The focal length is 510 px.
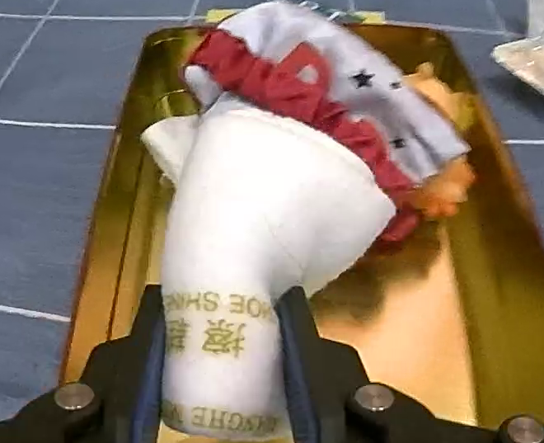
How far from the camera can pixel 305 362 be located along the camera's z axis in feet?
0.300

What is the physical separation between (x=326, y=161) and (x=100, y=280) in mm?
101

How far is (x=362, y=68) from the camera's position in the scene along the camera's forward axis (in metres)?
0.201

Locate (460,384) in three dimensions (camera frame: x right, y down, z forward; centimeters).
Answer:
(7.9, 6.9, 19.4)

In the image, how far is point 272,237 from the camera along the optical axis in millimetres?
110

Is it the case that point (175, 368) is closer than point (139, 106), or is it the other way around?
point (175, 368)

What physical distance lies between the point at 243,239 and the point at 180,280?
0.016m

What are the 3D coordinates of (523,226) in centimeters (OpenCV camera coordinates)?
(10.4, 0.4, 19.1)

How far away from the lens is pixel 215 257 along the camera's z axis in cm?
10.6

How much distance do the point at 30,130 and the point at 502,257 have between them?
270 mm

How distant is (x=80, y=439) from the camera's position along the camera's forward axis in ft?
0.234

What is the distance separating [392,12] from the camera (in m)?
0.362

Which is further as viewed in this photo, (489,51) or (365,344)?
(489,51)

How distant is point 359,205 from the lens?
12.0 cm

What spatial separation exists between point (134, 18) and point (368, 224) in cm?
31.0

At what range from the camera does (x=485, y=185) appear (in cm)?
22.5

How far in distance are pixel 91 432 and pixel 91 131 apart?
0.791 ft

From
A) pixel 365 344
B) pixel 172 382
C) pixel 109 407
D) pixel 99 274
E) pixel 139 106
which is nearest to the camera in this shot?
pixel 109 407

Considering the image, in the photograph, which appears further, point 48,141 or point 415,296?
point 48,141

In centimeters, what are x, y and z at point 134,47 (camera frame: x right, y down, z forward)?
(-9.7, -12.3, 33.5)

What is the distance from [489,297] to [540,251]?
40mm

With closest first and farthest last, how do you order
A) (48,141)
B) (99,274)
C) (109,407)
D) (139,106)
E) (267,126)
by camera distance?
1. (109,407)
2. (267,126)
3. (99,274)
4. (139,106)
5. (48,141)

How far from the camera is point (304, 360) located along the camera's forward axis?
0.302 ft
